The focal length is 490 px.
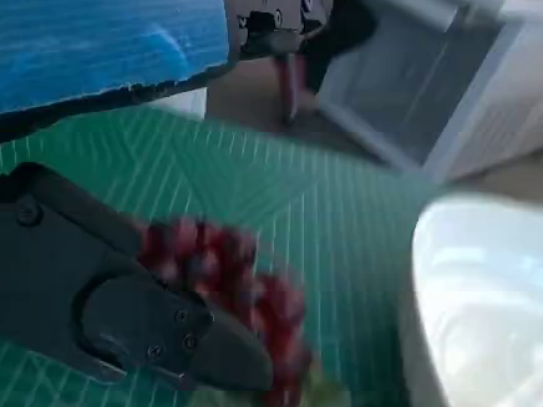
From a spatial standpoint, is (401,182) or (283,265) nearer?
(283,265)

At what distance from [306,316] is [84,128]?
212 mm

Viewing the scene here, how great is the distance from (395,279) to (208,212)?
133 mm

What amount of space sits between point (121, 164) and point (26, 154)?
6.2 cm

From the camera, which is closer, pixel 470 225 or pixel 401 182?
pixel 470 225

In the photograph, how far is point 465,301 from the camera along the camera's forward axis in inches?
12.86

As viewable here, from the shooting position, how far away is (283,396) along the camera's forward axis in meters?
0.19

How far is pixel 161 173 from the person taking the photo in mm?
341

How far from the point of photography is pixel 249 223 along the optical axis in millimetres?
331

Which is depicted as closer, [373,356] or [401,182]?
[373,356]

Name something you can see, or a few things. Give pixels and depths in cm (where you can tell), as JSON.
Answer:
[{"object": "grapes", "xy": [229, 285]}, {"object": "plate", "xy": [519, 335], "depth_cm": 32.0}]

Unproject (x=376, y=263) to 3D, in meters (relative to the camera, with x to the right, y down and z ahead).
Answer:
(0.072, 0.041, 0.344)

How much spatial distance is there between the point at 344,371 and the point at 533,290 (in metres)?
0.17

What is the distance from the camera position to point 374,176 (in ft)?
1.45

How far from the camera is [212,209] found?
1.074 feet

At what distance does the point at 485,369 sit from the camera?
0.956 ft

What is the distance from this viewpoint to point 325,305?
0.30 m

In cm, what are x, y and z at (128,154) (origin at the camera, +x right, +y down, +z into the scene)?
(-10.3, -3.5, 34.5)
